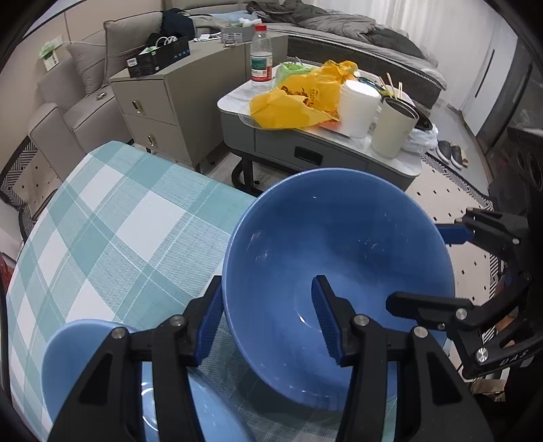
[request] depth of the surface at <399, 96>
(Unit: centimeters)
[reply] 58.8
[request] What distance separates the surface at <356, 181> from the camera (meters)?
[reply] 0.156
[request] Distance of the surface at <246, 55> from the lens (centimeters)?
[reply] 58.1
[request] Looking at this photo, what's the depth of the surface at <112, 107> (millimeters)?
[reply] 674
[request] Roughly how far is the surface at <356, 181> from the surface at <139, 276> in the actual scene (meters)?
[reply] 0.236
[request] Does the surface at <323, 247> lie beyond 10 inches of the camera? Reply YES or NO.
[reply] NO
